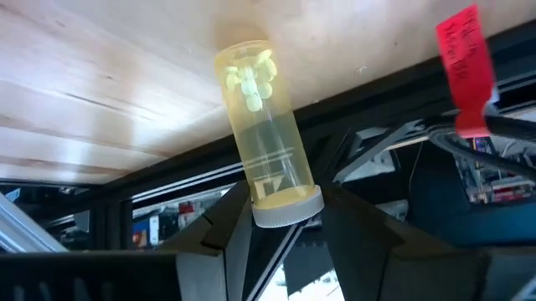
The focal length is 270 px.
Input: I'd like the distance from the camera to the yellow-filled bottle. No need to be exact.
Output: 10cm.
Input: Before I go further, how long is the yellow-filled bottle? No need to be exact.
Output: 7cm.
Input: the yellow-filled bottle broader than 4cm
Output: Nope.
